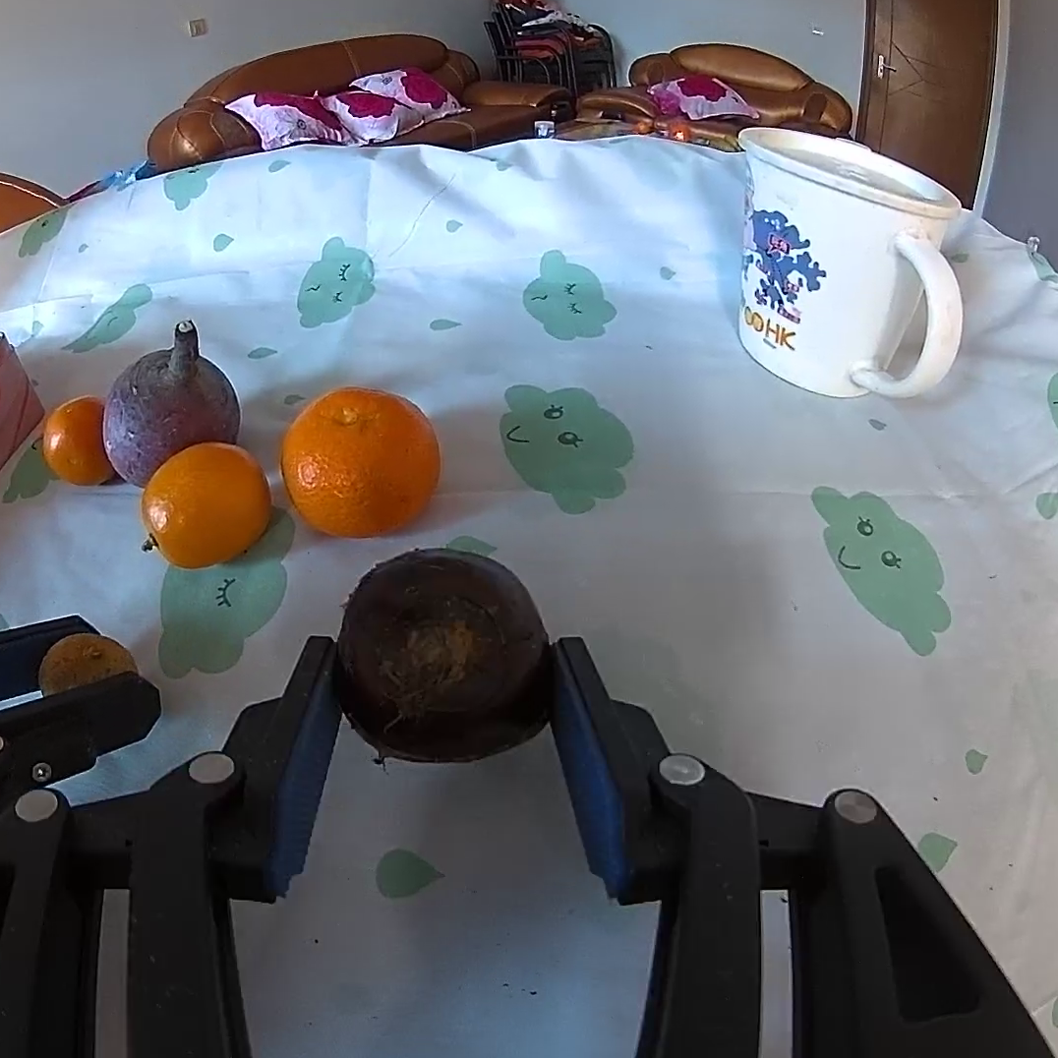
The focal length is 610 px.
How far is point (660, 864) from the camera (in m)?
0.062
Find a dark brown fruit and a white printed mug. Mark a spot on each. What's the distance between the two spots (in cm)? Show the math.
Dark brown fruit: at (441, 674), depth ≈ 10.5 cm
White printed mug: at (846, 230), depth ≈ 16.4 cm
Offset in the image plane ≈ 19.2 cm
Depth offset = 16.4 - 10.5 = 5.9 cm
Distance = √(offset in the image plane² + depth offset²) = √(19.2² + 5.9²) = 20.1 cm
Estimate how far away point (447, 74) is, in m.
2.839
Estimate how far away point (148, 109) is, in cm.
204.1
